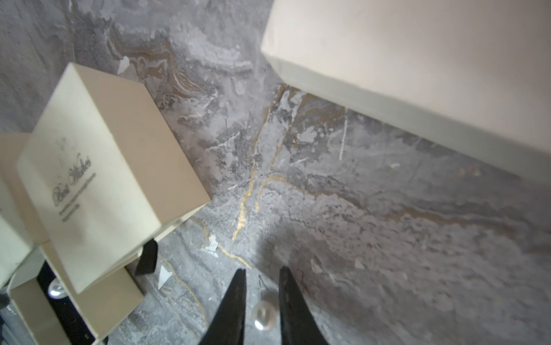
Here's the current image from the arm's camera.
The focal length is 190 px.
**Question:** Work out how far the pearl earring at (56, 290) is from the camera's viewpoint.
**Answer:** 12.8 cm

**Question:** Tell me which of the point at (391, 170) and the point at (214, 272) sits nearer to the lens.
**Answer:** the point at (391, 170)

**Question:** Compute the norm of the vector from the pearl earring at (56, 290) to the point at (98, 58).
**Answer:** 14.7 cm

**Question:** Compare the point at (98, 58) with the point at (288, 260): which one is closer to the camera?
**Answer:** the point at (288, 260)

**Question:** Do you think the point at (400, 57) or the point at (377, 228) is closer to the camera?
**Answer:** the point at (400, 57)

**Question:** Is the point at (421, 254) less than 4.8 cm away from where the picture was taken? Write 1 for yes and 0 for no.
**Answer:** 0

